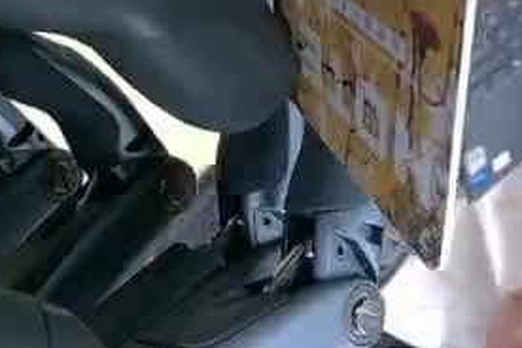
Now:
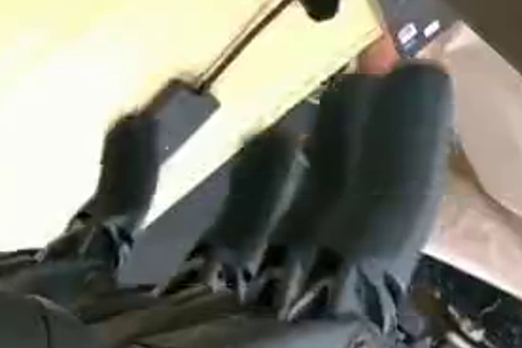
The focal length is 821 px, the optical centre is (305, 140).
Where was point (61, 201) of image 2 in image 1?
hidden
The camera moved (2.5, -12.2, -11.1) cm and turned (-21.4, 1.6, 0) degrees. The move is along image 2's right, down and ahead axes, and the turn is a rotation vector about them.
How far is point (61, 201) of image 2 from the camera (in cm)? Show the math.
Match in image 1: hidden, so can't triangulate
Estimated depth ~ 59.1 cm
